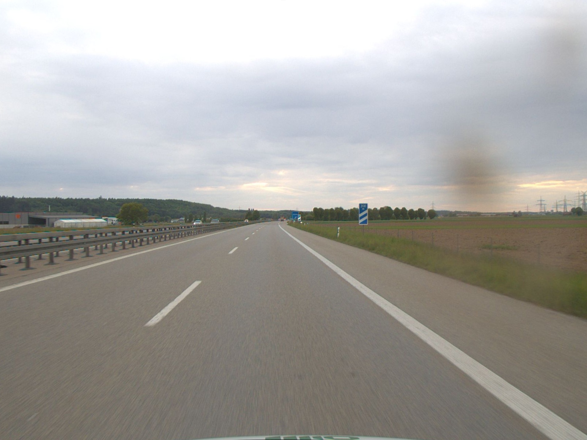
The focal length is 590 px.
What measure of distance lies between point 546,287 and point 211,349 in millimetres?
7678

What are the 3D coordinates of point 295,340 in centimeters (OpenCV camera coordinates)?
(3, 149, 771)

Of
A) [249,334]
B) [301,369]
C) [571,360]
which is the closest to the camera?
[301,369]

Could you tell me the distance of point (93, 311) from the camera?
32.0 feet

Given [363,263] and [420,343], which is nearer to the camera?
[420,343]

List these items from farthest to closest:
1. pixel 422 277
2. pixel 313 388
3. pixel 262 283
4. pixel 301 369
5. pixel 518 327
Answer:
pixel 422 277
pixel 262 283
pixel 518 327
pixel 301 369
pixel 313 388

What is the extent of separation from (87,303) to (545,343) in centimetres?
762

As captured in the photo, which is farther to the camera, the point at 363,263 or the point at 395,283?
the point at 363,263

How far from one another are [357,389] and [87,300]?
7182 millimetres

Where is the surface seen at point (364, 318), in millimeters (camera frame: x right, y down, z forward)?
(1107, 1484, 9348)

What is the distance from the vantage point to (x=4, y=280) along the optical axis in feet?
47.8

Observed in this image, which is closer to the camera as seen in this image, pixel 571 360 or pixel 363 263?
pixel 571 360

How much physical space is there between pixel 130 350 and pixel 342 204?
123ft

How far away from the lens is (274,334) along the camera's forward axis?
317 inches

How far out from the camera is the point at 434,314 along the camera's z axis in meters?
10.0

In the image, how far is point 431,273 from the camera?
59.0 ft

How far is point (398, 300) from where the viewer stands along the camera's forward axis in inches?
457

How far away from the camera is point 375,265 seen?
2069 cm

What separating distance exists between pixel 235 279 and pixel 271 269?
317 centimetres

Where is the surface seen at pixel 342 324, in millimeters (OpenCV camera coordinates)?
(731, 1491, 8891)

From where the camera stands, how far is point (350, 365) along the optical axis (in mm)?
6386

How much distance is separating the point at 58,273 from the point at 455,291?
34.9ft

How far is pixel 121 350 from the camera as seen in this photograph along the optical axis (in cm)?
692
